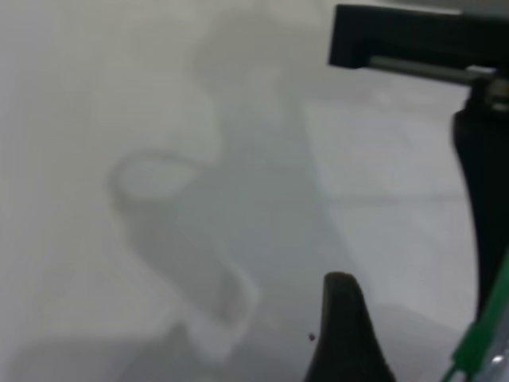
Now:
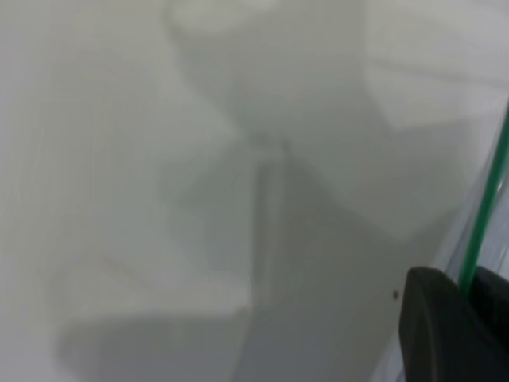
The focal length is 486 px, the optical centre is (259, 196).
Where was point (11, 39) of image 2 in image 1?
out of view
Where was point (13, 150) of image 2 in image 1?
out of view
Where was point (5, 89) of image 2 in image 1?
out of view
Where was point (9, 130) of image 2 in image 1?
out of view
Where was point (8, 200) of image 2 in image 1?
out of view
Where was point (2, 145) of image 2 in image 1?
out of view
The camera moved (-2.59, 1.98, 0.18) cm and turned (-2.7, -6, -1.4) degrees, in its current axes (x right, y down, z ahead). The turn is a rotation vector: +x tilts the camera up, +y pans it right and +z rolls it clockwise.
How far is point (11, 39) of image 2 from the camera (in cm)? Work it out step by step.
In image 1: out of view, so can't triangulate
Depth ~ 25.1 cm
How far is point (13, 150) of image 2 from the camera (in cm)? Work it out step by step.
In image 1: out of view, so can't triangulate
Depth ~ 24.0 cm
